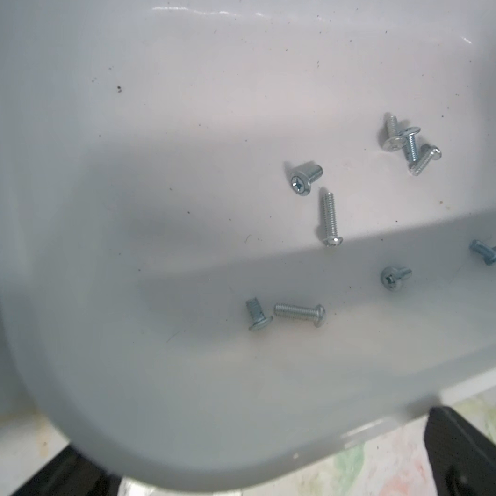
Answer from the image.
Sideways adjustment for the small screw near x=291, y=312? Right: 0.006 metres
Tool tip moves 0.1 metres along its heading. Still short of the small screw near x=291, y=312 afterwards? True or false? False
